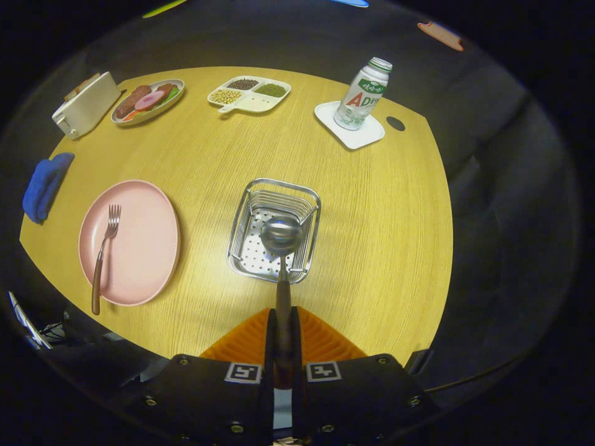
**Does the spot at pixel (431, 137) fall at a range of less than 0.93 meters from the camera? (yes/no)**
yes

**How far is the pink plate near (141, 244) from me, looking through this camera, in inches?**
9.1 inches

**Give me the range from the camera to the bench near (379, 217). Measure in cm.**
31.1 centimeters

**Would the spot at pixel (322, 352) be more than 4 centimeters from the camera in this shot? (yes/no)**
yes

